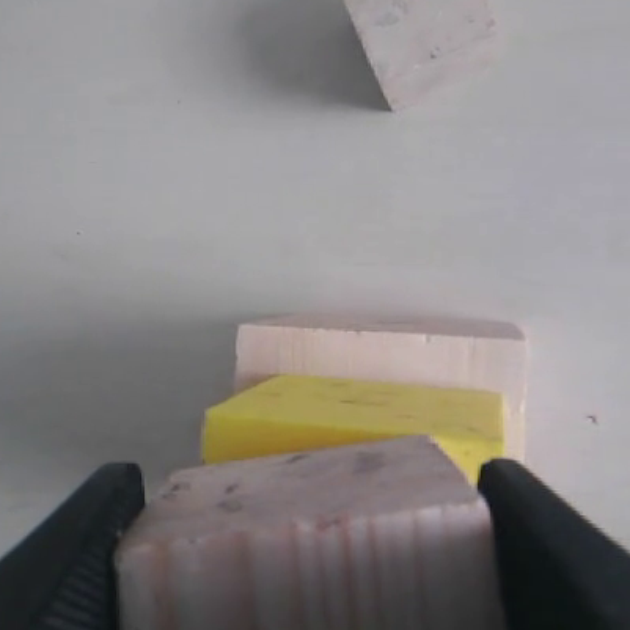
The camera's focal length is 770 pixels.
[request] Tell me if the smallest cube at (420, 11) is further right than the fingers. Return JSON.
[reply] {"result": true}
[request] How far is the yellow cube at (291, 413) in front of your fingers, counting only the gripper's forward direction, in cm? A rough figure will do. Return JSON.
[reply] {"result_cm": 4}
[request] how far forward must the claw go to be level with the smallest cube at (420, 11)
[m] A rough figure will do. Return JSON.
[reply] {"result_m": 0.16}
